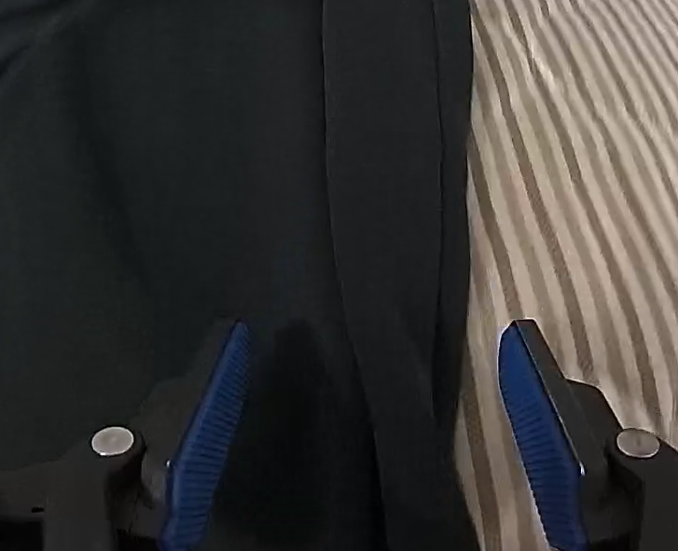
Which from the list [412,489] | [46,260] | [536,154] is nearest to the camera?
[412,489]

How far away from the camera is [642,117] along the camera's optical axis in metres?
0.182

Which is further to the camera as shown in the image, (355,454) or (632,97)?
(632,97)

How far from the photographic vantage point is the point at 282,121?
179mm

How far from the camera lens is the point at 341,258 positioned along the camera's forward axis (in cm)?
14.7

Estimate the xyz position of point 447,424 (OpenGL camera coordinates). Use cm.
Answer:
(2.6, -3.7, -13.6)

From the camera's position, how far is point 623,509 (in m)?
0.067

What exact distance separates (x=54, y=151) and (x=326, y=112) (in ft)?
0.304

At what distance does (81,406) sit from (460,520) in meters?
0.097

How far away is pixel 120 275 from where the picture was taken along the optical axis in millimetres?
153

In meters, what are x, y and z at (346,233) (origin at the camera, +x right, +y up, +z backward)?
(0.002, 0.011, -0.150)

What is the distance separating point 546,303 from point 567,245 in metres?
0.021

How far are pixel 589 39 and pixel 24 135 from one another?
21.9cm

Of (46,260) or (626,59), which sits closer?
(46,260)

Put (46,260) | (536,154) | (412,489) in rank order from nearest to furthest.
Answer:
(412,489) < (46,260) < (536,154)

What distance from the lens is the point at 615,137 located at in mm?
178

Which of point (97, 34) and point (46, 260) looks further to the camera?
point (97, 34)

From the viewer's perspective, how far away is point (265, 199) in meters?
0.164

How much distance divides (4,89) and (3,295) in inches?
3.50

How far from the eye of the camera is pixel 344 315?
0.141 metres

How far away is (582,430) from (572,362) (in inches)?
2.67

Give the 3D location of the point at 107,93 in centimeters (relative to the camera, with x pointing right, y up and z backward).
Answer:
(-8.3, 6.1, -18.4)

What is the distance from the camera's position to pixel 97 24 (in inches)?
8.11
